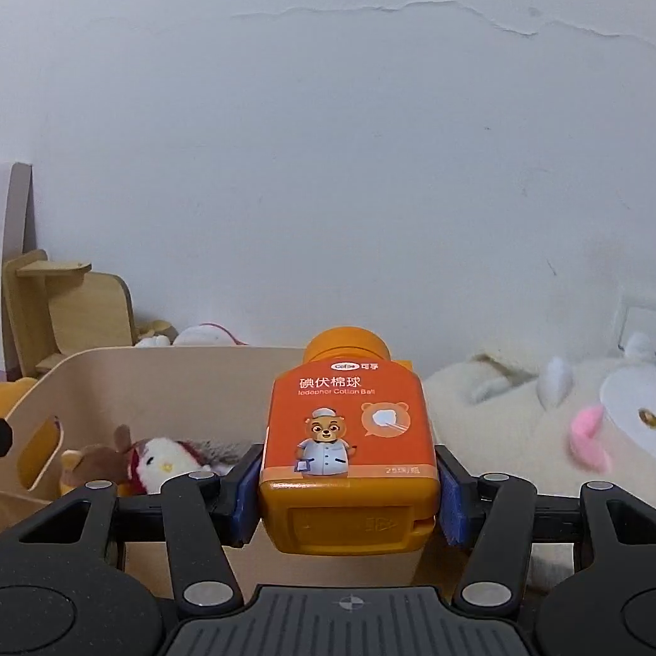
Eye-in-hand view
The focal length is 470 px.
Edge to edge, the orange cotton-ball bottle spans 44 mm.
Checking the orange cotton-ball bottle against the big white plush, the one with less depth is the orange cotton-ball bottle.
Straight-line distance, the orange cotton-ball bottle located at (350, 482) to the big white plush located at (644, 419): 273 mm.
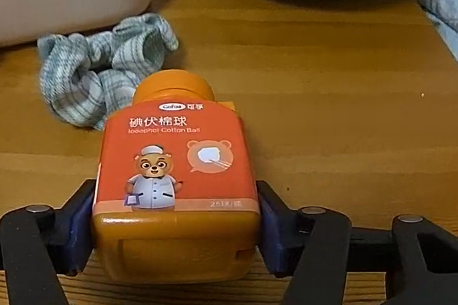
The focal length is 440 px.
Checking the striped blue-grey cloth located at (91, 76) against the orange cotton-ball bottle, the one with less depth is the orange cotton-ball bottle.
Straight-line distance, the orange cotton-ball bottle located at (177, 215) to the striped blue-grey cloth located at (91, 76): 123 mm.
